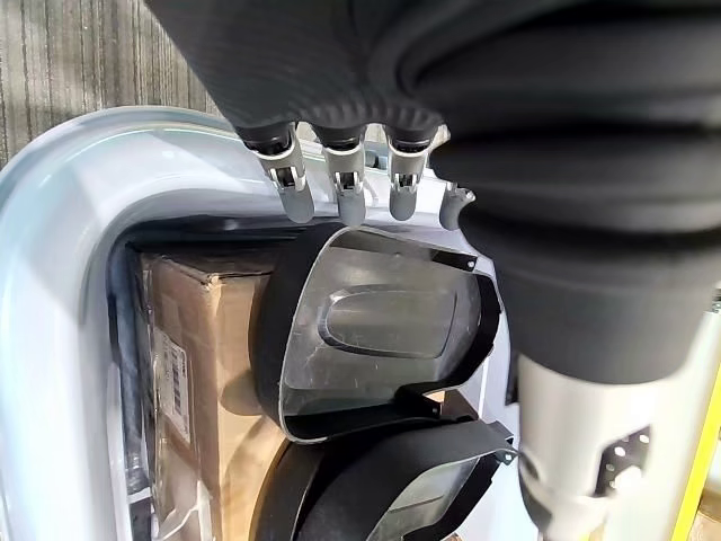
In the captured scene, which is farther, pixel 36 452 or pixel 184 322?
pixel 184 322

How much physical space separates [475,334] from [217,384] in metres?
0.266

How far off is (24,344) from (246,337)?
118mm

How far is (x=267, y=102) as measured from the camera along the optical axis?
0.079m

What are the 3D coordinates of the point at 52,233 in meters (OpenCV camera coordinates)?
(-0.088, -0.016, 0.099)

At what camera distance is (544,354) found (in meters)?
0.062

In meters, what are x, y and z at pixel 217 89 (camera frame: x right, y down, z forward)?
(-0.033, -0.045, 0.078)

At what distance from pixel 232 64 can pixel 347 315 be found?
19.8 cm

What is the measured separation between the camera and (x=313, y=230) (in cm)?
20.0

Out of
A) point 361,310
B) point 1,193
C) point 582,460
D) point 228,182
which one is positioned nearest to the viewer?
point 582,460

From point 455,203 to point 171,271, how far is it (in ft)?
0.621

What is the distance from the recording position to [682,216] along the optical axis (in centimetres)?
4.5

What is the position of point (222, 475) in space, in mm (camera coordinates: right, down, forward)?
(-88, 112, 215)

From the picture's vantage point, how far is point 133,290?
310 millimetres

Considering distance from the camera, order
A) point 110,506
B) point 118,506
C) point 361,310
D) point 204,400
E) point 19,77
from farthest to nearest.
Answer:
1. point 19,77
2. point 361,310
3. point 204,400
4. point 118,506
5. point 110,506

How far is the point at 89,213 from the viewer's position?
104 millimetres

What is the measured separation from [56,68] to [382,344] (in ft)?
1.574

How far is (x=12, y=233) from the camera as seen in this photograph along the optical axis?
9.5cm

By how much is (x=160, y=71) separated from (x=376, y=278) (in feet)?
1.416

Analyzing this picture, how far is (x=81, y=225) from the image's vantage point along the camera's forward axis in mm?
103

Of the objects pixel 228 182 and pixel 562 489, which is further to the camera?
pixel 228 182

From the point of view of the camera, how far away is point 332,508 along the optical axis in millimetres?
217
